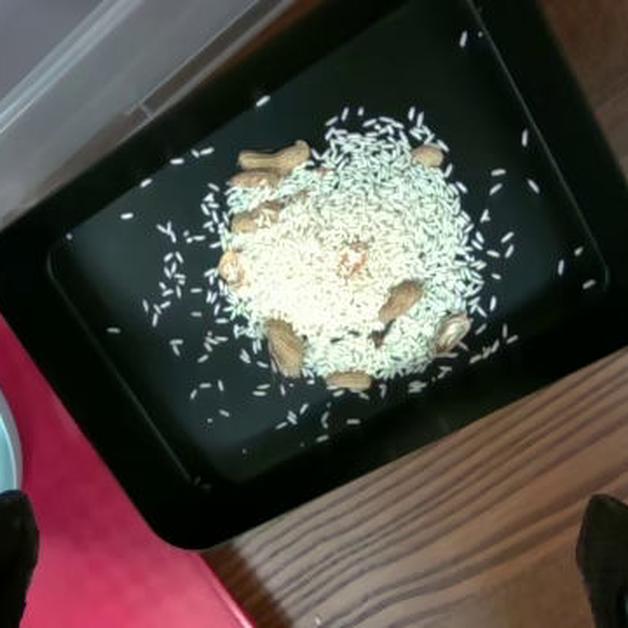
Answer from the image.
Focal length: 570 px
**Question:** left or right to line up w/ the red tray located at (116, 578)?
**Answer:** Left.

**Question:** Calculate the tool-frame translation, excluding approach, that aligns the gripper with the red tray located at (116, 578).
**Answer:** Left by 11.8 cm, down by 21.9 cm.

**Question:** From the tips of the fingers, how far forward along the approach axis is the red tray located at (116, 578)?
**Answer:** 17.3 cm.

